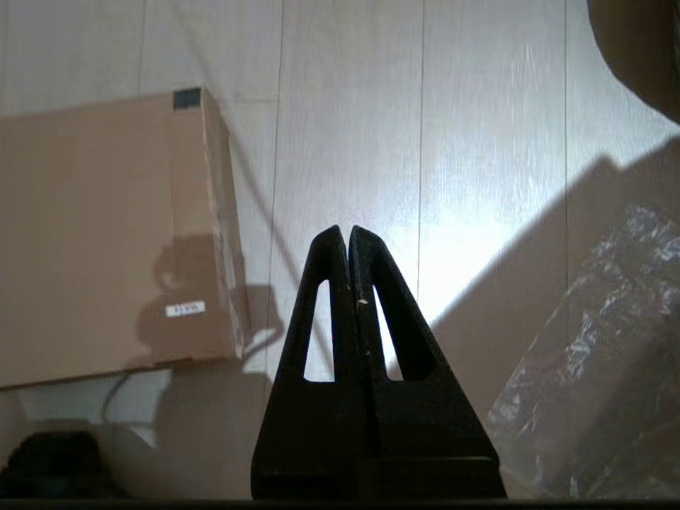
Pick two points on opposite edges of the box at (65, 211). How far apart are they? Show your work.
Physical span ~ 29.4 cm
Opposite edges: (52, 113), (87, 375)
Apparent span = sqrt((87 - 52)**2 + (375 - 113)**2) = 264 px
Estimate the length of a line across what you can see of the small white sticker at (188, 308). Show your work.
Physical span ~ 4.0 cm
Opposite edges: (166, 311), (204, 306)
Apparent span = sqrt((204 - 166)**2 + (311 - 306)**2) = 38 px
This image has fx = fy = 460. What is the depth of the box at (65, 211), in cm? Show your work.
Distance from the camera = focal length * physical span / apparent span = 460 * 29.4 / 264 = 51.2 cm
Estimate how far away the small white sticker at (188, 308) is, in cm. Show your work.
Distance from the camera = focal length * physical span / apparent span = 460 * 4.0 / 38 = 48.4 cm
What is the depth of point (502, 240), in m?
0.60
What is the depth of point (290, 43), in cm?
64.1
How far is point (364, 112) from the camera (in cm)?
62.8
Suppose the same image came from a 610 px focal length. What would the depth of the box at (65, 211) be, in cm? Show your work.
Distance from the camera = focal length * physical span / apparent span = 610 * 29.4 / 264 = 67.9 cm
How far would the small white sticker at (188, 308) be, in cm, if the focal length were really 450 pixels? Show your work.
Distance from the camera = focal length * physical span / apparent span = 450 * 4.0 / 38 = 47.4 cm
